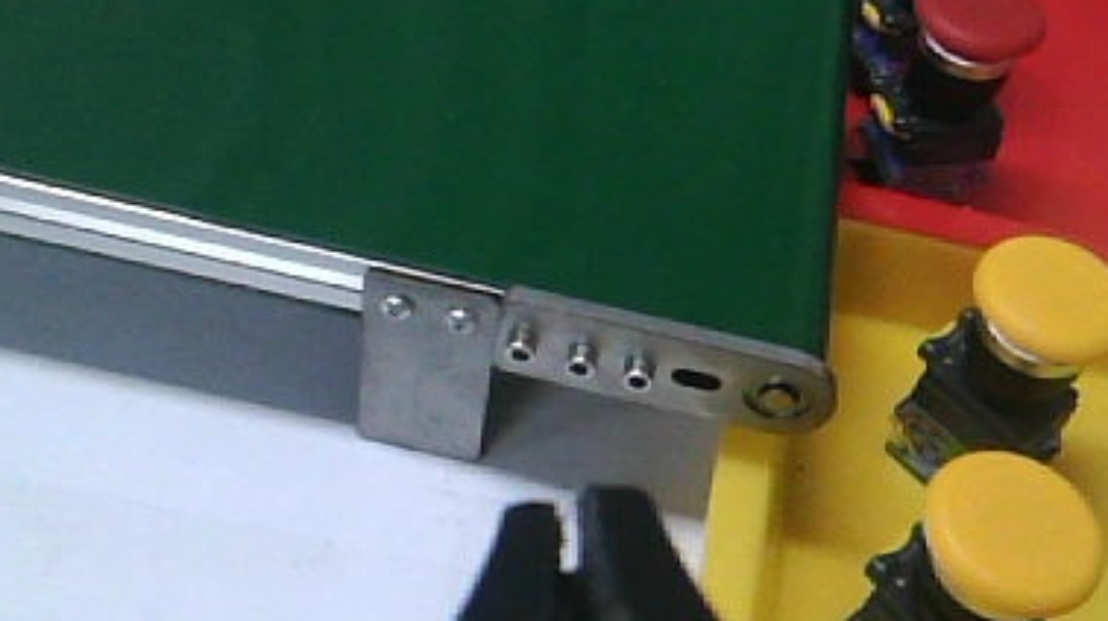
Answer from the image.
If the yellow button at x=1018, y=543 were pushed sideways toward the image's nearest edge, would it go left or right? Answer: Right
With the gripper at the image centre, which of its sides is less likely to bump the round red mushroom-head button at x=977, y=16, right or left? Answer: Left
